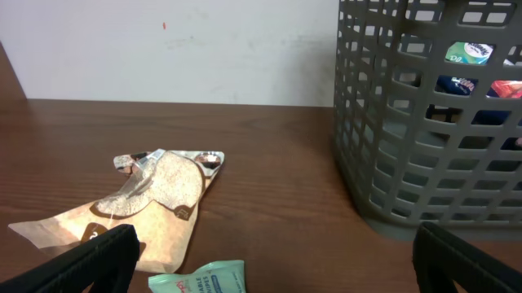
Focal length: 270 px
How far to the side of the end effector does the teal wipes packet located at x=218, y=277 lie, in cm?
About 3.8 cm to the left.
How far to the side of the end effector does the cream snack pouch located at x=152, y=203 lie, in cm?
About 12.9 cm to the left.
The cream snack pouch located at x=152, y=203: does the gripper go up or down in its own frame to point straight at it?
Go down.
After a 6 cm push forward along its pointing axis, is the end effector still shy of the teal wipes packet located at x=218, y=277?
yes
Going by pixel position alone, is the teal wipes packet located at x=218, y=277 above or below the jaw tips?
In the photo, the teal wipes packet located at x=218, y=277 is below the jaw tips.
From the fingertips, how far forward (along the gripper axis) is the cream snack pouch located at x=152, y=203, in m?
Around 0.178 m forward.
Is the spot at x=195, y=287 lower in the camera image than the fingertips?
Yes.
